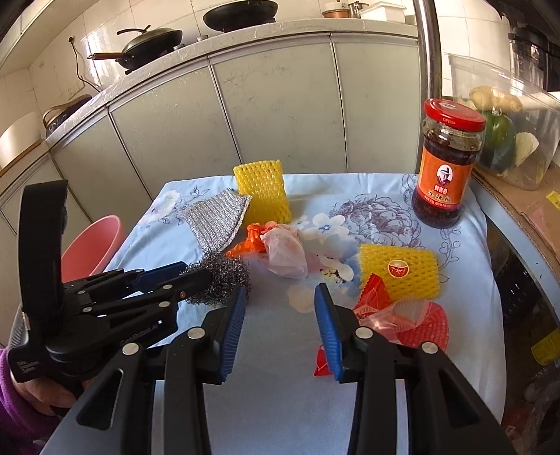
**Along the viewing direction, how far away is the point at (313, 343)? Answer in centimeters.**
16.7 cm

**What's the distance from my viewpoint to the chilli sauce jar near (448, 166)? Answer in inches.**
6.5 in

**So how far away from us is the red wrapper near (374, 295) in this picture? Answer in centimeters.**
15.7 cm

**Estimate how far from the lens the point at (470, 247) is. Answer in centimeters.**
18.2 cm

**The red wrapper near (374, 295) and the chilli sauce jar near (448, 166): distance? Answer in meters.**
0.140 m

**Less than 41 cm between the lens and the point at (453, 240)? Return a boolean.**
true

